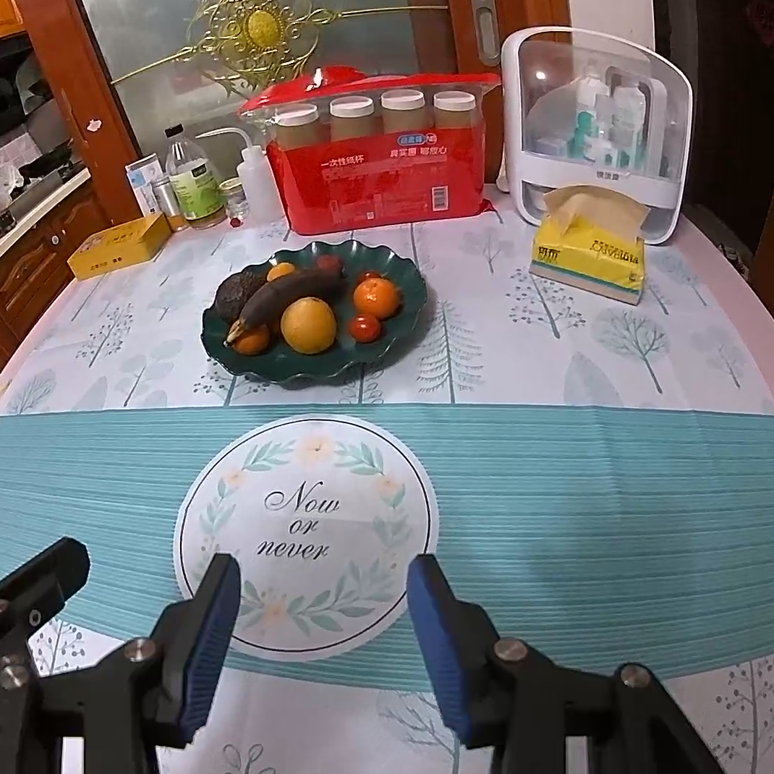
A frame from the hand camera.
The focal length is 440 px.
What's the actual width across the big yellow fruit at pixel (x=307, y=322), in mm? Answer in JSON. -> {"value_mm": 52}
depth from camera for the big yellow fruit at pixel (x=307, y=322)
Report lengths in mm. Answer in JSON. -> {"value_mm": 396}
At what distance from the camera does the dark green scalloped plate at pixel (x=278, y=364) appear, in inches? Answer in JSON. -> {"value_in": 16.6}
